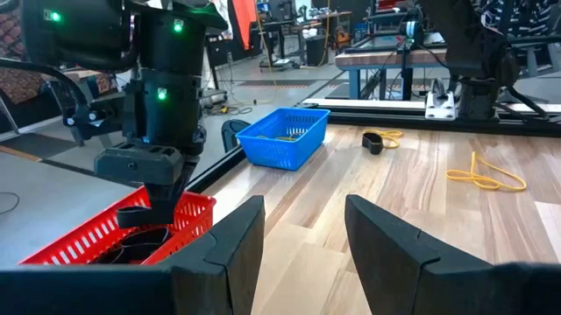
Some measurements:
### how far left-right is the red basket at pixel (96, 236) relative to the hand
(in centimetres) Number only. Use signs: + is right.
-20.5

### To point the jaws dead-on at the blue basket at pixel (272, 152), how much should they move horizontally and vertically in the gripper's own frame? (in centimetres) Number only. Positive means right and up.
[-2.7, -8.5]

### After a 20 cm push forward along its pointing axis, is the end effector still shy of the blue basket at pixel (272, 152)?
yes

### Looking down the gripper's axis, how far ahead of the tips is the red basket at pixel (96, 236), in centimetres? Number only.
15.2

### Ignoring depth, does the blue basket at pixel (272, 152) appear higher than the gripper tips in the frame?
yes

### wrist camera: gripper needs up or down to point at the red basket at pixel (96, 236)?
down

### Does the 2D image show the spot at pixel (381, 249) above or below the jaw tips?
below

